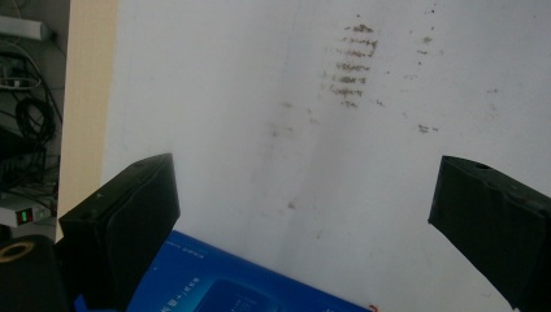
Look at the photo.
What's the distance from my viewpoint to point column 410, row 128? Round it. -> Depth: 25 cm.
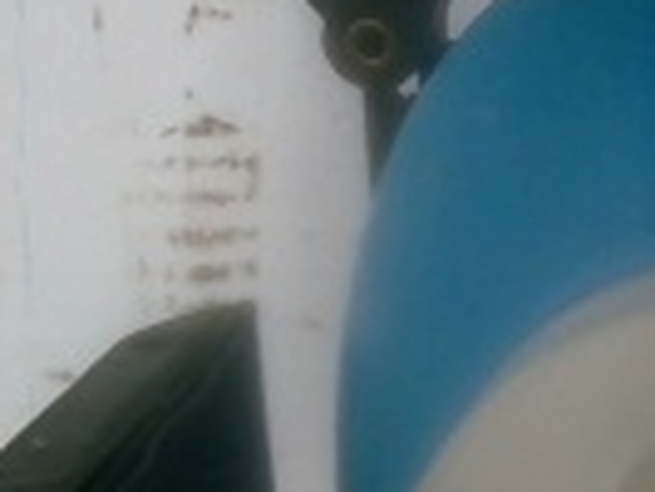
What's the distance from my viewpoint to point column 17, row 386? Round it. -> Depth: 37 cm.
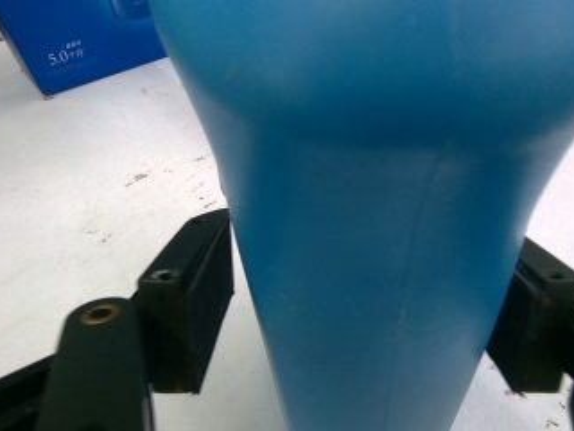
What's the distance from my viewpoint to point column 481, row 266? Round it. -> Depth: 5 cm.
